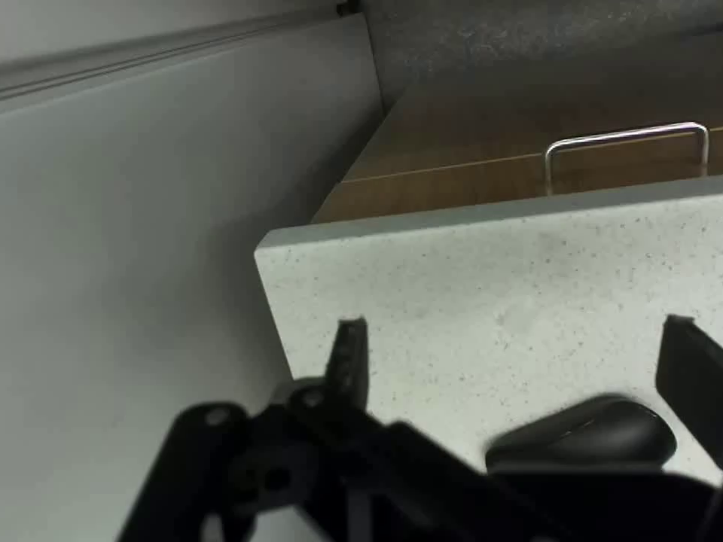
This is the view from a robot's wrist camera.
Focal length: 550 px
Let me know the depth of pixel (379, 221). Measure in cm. 32.7 centimetres
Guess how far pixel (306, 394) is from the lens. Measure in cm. 11.7 centimetres
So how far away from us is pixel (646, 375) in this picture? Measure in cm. 31.7 centimetres
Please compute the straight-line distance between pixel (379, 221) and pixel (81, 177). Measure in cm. 18.9 centimetres
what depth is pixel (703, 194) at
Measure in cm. 27.0 centimetres
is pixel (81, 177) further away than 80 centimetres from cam No
